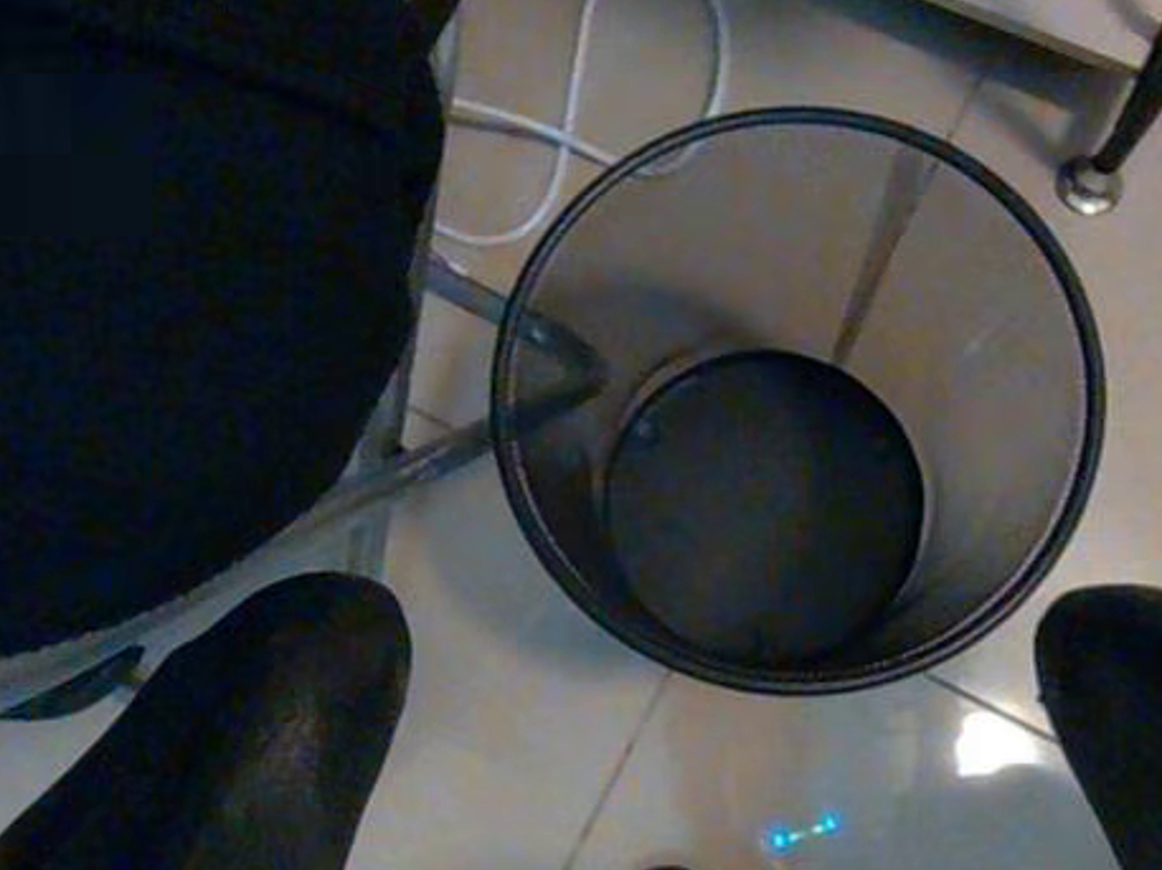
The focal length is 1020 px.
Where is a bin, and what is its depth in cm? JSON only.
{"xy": [1051, 292], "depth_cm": 43.6}
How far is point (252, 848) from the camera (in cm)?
6.9
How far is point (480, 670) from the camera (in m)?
0.69
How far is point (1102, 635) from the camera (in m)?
0.09
